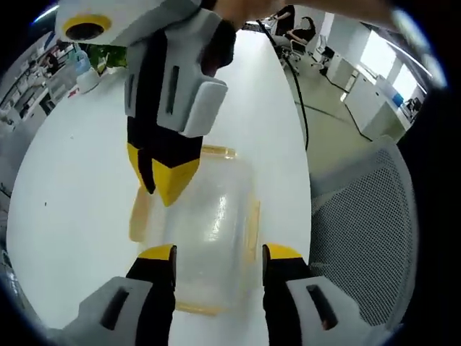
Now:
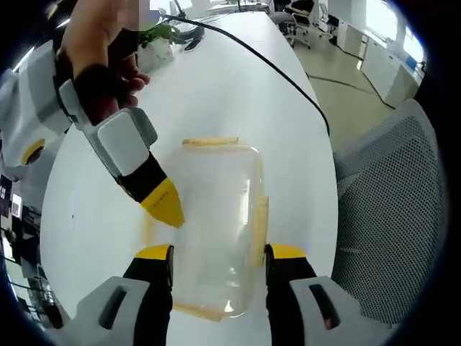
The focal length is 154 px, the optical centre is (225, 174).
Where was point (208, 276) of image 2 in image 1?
[195, 273]
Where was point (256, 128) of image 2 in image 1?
[247, 143]
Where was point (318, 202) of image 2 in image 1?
[296, 211]
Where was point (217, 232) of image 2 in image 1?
[206, 232]
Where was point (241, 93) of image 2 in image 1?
[236, 108]
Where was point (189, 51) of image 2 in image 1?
hidden
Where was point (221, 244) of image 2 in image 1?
[210, 243]
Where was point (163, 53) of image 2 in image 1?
hidden
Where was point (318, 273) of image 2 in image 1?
hidden
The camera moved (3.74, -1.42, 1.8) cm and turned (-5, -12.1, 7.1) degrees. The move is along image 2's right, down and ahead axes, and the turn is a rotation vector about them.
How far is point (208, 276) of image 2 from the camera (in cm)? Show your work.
Match in image 1: (195, 273)
Lens distortion: too large to triangulate
Depth ≈ 17.3 cm
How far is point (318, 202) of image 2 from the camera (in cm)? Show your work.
Match in image 1: (296, 211)
Lens distortion: too large to triangulate
Depth ≈ 18.1 cm
